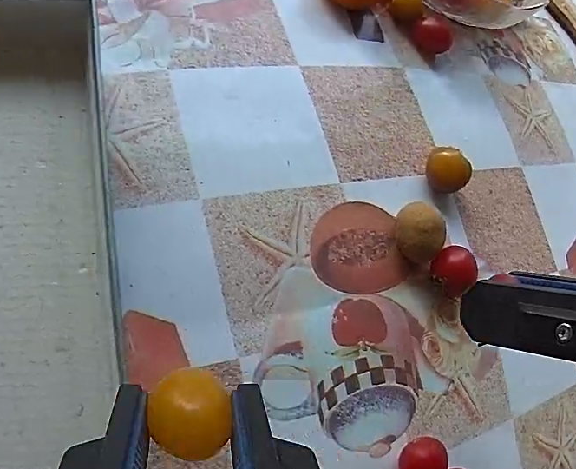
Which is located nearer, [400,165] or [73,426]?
[73,426]

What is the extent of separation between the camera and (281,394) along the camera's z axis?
7.71 inches

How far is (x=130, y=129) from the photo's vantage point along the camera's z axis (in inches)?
8.18

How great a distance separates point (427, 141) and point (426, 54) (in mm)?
63

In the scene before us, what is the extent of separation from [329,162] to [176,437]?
0.159 m

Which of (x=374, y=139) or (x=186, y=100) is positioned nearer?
(x=186, y=100)

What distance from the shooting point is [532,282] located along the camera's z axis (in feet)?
0.539

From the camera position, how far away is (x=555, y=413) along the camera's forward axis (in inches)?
9.83

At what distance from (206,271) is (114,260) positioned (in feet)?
0.167

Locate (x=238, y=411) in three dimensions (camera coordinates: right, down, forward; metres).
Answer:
(-0.010, 0.036, 0.106)

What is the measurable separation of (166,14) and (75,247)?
12.4 cm

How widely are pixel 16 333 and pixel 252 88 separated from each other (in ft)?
0.481

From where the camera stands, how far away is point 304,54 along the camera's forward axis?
10.14 inches

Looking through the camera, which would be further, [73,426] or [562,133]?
[562,133]

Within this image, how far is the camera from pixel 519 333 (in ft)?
0.468

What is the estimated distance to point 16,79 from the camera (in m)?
0.192

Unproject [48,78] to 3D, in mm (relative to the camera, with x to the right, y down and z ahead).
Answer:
(-96, -66, 198)

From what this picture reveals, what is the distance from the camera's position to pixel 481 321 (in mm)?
155

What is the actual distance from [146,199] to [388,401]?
0.419 feet

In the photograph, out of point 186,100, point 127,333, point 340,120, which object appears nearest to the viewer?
point 127,333

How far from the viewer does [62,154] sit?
19.1 cm

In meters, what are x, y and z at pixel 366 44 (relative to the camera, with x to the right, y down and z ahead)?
(0.045, -0.102, 0.278)

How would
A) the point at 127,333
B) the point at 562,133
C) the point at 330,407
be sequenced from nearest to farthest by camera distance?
the point at 127,333 < the point at 330,407 < the point at 562,133
